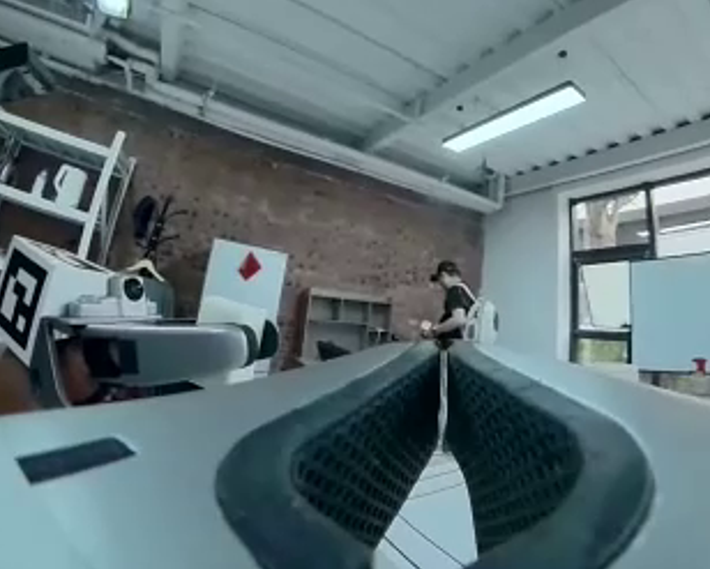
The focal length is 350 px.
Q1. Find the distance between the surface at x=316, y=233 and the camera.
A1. Around 3.36 m

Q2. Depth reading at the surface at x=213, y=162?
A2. Around 2.90 m

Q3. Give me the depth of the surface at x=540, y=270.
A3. Around 3.55 m

